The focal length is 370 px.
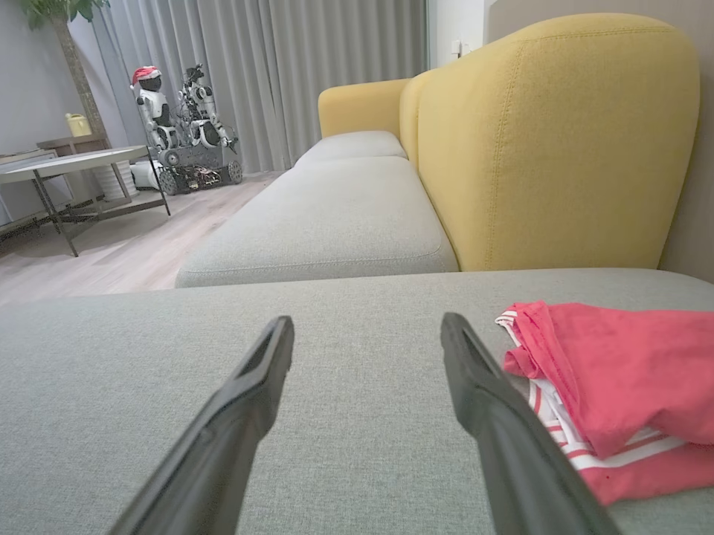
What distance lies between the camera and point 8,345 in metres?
0.435

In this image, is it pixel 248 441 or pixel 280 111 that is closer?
pixel 248 441

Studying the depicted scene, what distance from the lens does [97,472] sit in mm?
251

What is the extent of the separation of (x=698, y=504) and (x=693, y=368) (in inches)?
3.54

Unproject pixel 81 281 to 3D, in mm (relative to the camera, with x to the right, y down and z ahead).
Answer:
(-1216, 64, 1610)

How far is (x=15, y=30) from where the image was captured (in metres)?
2.649

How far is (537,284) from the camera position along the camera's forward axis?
0.445 m

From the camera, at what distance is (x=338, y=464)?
238 millimetres

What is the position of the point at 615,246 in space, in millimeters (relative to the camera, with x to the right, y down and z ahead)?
(407, -34, 570)

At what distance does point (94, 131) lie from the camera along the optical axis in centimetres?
297.1

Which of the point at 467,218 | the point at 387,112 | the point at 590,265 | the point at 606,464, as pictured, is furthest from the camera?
the point at 387,112

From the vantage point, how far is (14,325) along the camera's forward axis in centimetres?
49.1

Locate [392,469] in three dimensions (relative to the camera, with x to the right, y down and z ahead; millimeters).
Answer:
(23, 133, 231)

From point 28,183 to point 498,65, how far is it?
286.3 cm

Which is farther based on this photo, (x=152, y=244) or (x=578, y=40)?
(x=152, y=244)

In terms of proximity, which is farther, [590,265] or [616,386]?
[590,265]

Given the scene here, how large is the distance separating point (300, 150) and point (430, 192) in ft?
9.600

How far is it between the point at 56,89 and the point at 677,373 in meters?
4.086

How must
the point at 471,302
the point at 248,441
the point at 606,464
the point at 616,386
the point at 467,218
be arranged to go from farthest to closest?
1. the point at 467,218
2. the point at 471,302
3. the point at 616,386
4. the point at 606,464
5. the point at 248,441

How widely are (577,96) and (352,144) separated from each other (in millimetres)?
1730

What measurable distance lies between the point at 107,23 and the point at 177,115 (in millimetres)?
1061

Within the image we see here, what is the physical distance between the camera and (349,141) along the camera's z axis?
2.272 meters

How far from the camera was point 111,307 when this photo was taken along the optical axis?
504 millimetres
